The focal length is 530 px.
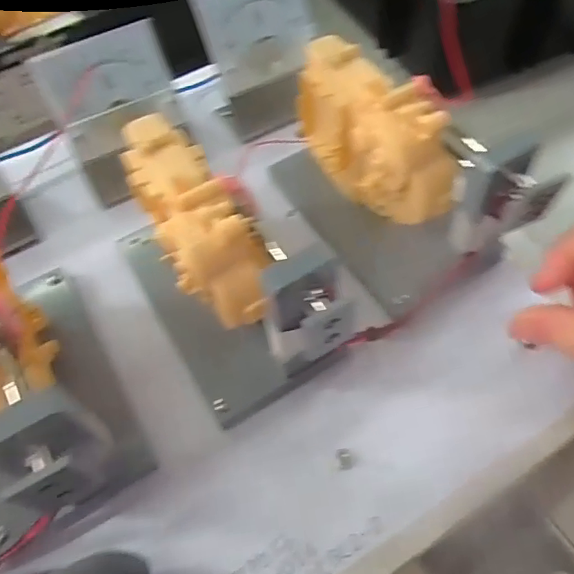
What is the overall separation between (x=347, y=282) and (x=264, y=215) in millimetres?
64

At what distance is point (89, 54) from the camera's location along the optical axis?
277 millimetres

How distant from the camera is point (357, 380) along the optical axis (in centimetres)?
24.5

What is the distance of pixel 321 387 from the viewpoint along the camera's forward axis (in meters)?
0.243

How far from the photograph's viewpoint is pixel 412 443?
23.0 cm

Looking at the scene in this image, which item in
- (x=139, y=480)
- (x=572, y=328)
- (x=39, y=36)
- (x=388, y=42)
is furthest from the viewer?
(x=388, y=42)

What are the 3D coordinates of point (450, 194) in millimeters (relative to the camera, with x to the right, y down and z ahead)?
(70, -40, 229)

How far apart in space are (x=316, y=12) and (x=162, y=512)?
0.505m

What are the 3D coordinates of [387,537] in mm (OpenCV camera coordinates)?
(40, 99, 212)

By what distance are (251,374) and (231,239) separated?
0.066 m

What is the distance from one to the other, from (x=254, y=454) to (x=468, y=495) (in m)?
0.090

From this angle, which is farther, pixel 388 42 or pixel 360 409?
pixel 388 42

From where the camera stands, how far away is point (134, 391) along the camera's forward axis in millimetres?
249

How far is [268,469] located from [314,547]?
3.6 cm

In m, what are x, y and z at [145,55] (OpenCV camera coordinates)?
(-0.076, -0.125, 0.288)

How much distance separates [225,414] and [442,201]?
5.19 inches

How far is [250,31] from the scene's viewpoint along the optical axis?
0.301 meters

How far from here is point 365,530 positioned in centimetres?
21.3

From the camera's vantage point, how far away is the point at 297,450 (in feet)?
0.755

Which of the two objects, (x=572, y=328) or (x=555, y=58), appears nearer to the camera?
(x=572, y=328)

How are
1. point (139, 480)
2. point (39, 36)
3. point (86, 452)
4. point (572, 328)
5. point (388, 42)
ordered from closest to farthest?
point (86, 452)
point (572, 328)
point (139, 480)
point (39, 36)
point (388, 42)

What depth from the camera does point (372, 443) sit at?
0.229 metres
